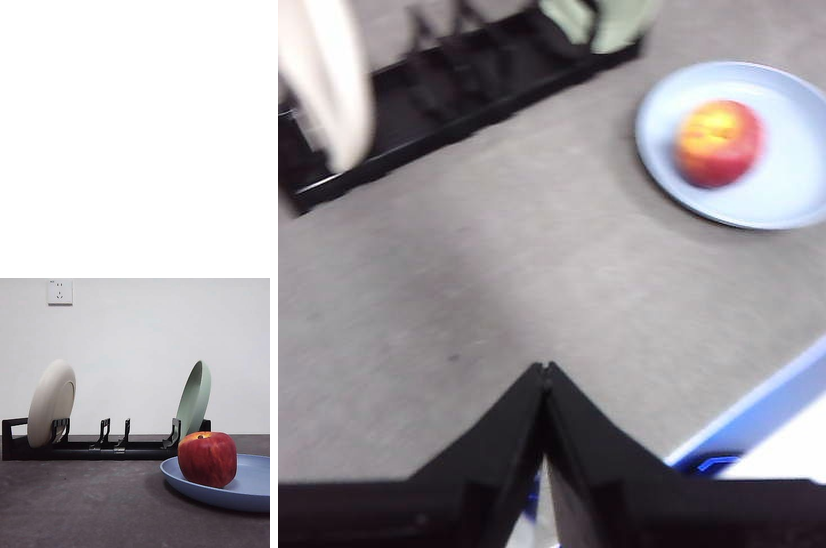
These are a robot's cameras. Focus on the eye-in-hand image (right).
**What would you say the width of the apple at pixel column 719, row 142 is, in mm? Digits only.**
75

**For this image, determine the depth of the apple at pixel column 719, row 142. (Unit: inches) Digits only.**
17.5

